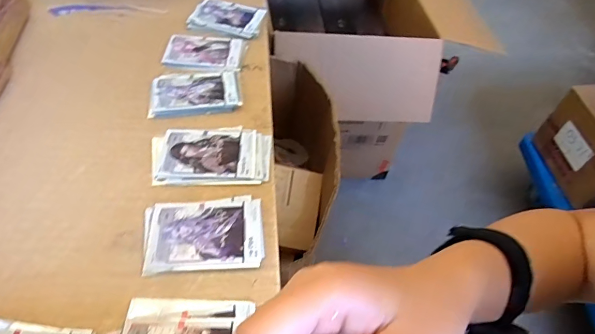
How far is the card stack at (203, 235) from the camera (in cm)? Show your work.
Edge pixels: (145, 239), (262, 230)
Real size ≈ 11.0 cm
Apparent size = √((262 − 145)² + (239 − 230)²) = 117 px
Focal length ≈ 390 px
Depth = focal length × real size / apparent size = 390 × 11.0 / 117 = 36.7 cm
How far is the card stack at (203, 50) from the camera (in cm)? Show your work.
Edge pixels: (164, 49), (243, 55)
Real size ≈ 10.7 cm
Apparent size = √((243 − 164)² + (55 − 49)²) = 79 px
Depth = focal length × real size / apparent size = 390 × 10.7 / 79 = 52.8 cm
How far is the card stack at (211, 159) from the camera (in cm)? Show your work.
Edge pixels: (151, 156), (271, 156)
Real size ≈ 13.0 cm
Apparent size = 271 − 151 = 120 px
Depth = focal length × real size / apparent size = 390 × 13.0 / 120 = 42.2 cm
